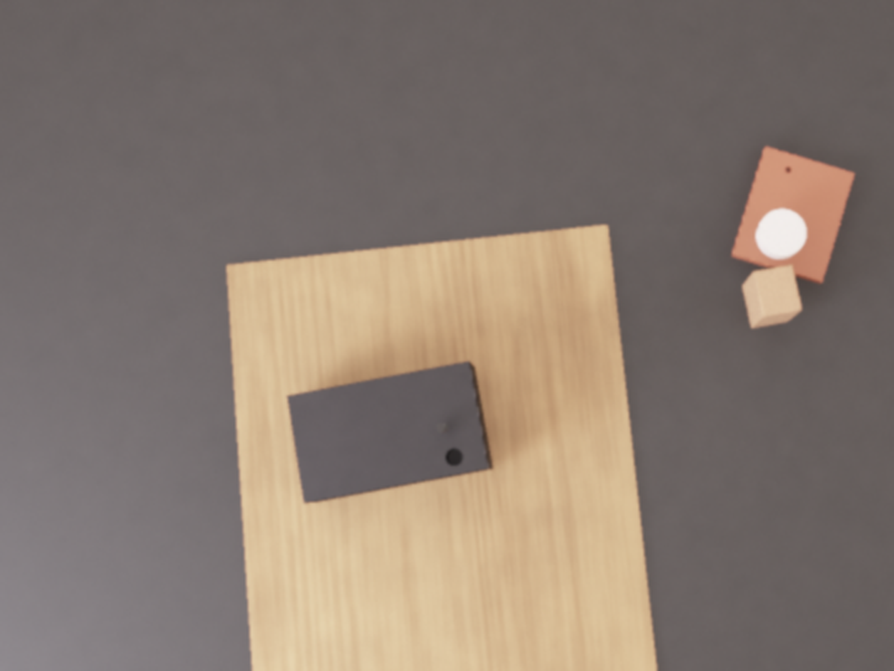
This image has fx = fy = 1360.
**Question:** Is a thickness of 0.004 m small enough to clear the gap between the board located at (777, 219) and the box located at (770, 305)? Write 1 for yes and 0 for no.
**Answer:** 1

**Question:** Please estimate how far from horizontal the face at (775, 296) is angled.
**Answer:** 0°

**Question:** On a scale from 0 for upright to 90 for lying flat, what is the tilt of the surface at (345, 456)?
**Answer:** 90°

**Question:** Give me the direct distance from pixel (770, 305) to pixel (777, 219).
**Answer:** 0.078 m

